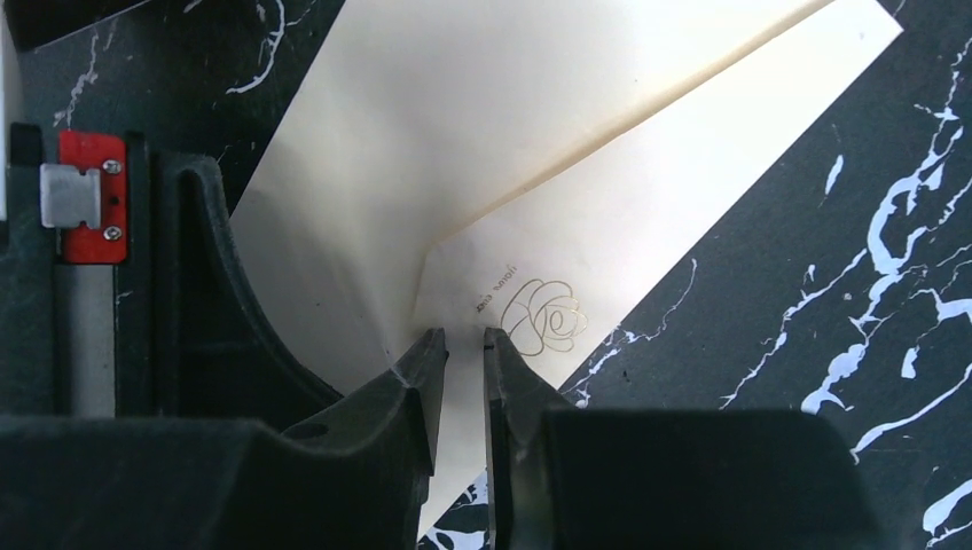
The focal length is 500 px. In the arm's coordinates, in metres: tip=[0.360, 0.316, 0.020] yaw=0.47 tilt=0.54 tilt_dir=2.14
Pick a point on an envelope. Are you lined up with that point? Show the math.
Envelope: at (545, 272)
Spot straight below the gripper: (462, 333)
Offset right in the picture ≈ 0.025 m
Offset up in the picture ≈ 0.020 m
Picture right, in the arm's axes = (cos(yaw), sin(yaw)) = (cos(0.47), sin(0.47)) = (0.892, 0.453)
Picture up, in the arm's axes = (-sin(yaw), cos(yaw)) = (-0.453, 0.892)
Move = offset right × picture right + offset up × picture up = 0.025 × (0.892, 0.453) + 0.020 × (-0.453, 0.892) = (0.013, 0.029) m
Goal = tip + move = (0.360, 0.316) + (0.013, 0.029) = (0.373, 0.345) m
Distance to move = √(0.013² + 0.029²) = 0.032 m
Lined up (within 0.02 m)? 0.032 ≥ 0.02, so no
